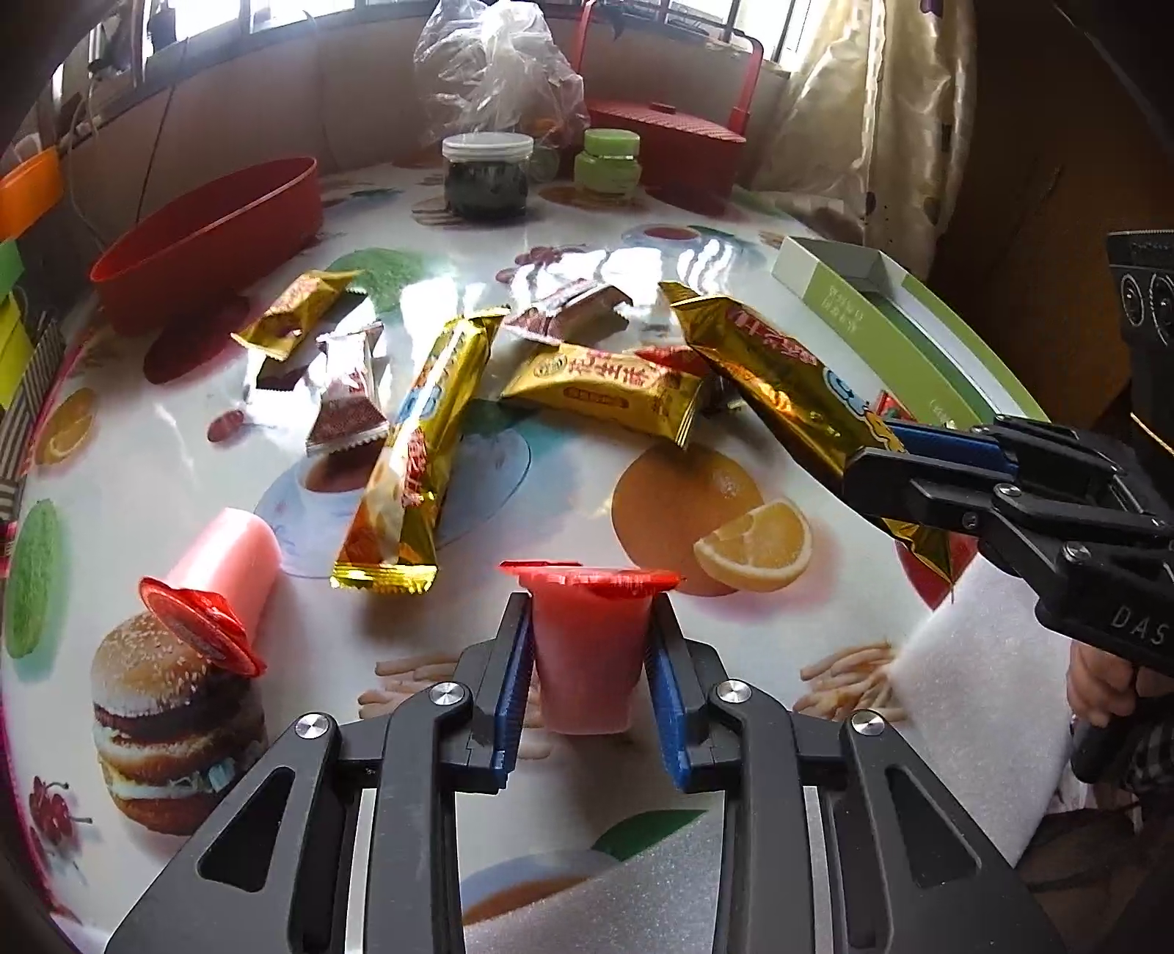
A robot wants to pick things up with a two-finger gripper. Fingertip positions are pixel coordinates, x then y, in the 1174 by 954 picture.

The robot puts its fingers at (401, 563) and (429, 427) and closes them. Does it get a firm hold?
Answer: No

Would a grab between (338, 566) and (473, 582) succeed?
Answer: No

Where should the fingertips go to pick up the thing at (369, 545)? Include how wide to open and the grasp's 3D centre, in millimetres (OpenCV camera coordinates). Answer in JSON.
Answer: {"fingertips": [[403, 390], [488, 466]], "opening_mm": 55, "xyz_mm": [-54, -26, 165]}

